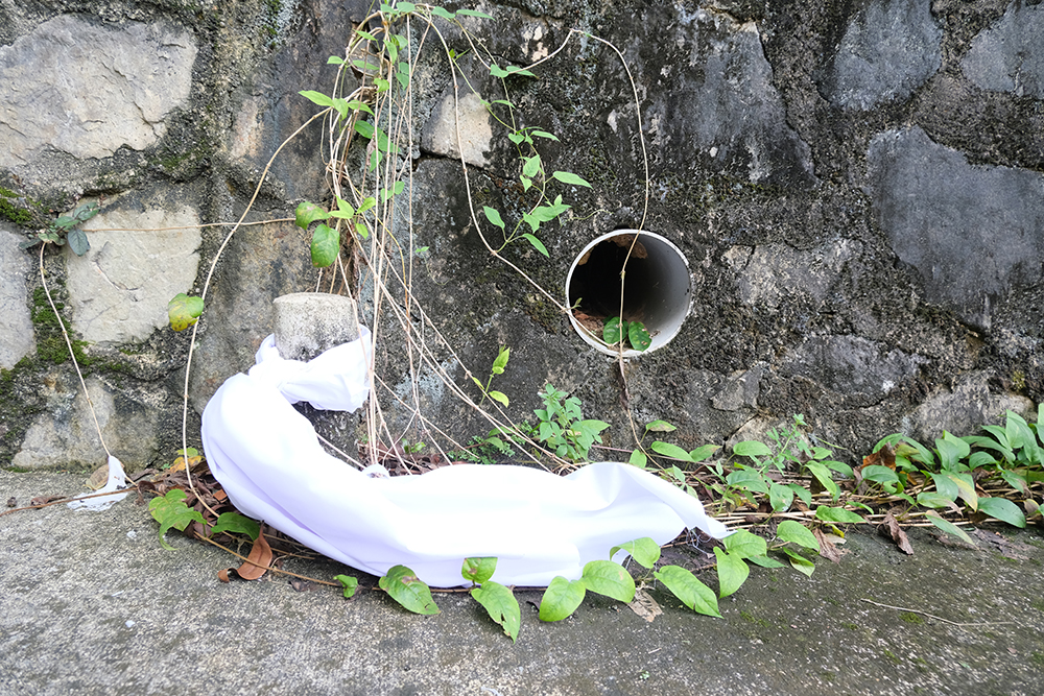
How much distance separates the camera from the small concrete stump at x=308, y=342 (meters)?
It's 0.497 m away.

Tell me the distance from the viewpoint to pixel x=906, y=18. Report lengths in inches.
Roughly 22.8 in from the viewpoint.

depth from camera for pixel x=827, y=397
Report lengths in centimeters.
It's roughly 62.5 cm from the lens.

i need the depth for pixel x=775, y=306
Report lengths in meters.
Maybe 0.614 m.

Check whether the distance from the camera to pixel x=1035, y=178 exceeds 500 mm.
Yes.

